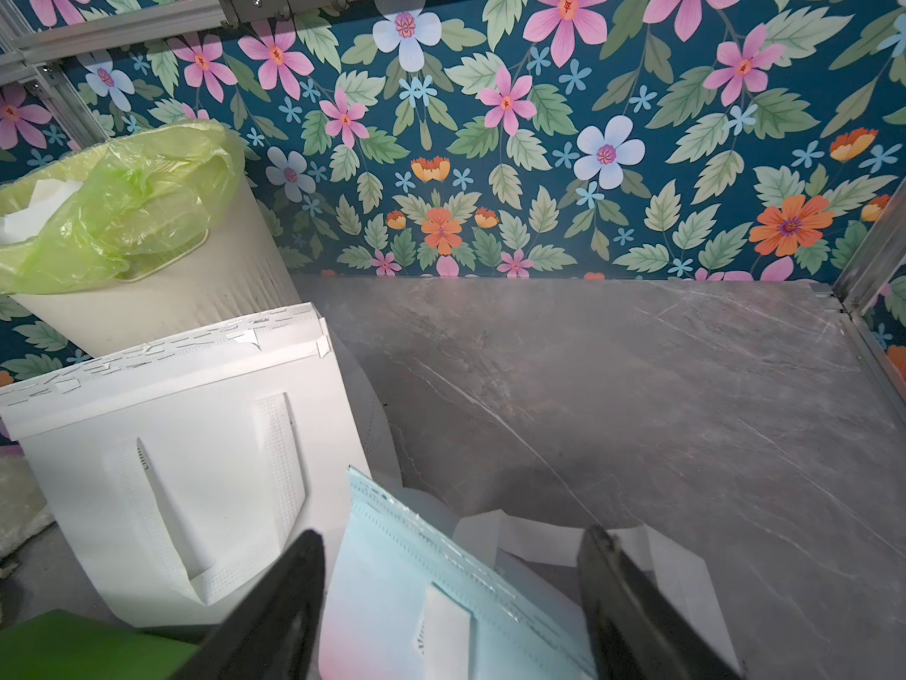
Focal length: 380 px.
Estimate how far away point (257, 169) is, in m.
0.651
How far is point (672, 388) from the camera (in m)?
0.463
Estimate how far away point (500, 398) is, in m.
0.494
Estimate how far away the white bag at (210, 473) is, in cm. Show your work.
Physical span ≈ 22.4 cm
Opposite edges: (57, 520), (355, 430)
Span in pixels = √((355 - 57)² + (520 - 430)²) = 311 px
Depth = focal length · physical span / span in pixels = 380 · 22.4 / 311 = 27.4 cm
